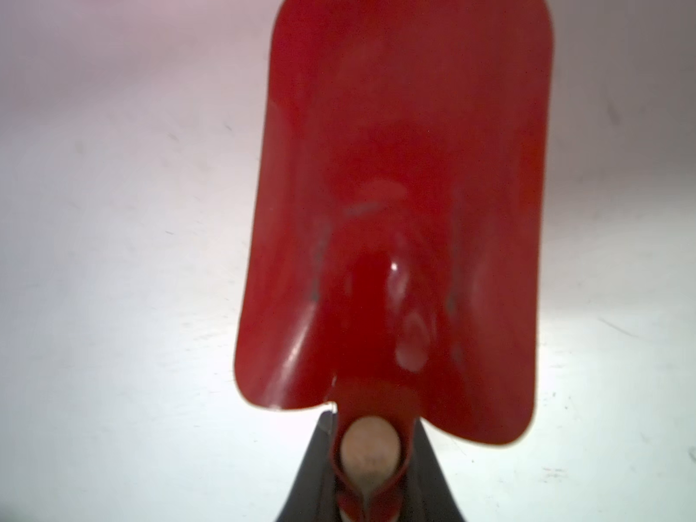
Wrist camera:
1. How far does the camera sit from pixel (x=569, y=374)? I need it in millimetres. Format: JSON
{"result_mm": 137}
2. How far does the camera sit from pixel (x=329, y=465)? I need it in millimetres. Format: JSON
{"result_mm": 69}
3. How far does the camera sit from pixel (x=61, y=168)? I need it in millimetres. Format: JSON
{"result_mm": 206}
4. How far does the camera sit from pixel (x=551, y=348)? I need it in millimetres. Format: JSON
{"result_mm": 137}
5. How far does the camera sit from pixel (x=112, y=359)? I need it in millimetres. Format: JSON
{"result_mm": 220}
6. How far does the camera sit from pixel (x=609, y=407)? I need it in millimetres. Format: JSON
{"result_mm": 133}
